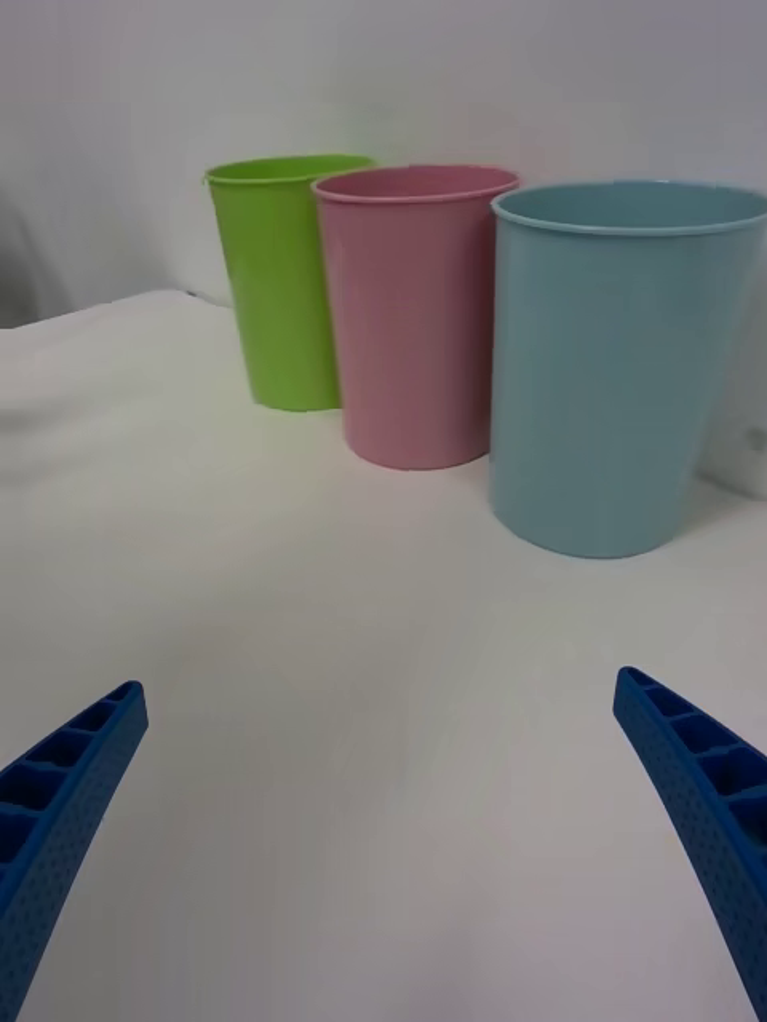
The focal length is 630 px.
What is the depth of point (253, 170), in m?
0.63
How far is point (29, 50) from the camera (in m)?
1.04
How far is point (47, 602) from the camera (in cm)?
44.2
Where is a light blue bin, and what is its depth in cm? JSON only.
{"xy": [614, 336], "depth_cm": 35.0}
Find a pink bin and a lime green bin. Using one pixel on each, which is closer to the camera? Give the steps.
Pink bin: pixel (408, 275), depth ~ 45.2 cm
Lime green bin: pixel (267, 225), depth ~ 55.1 cm
Depths: 45.2 < 55.1
Answer: pink bin
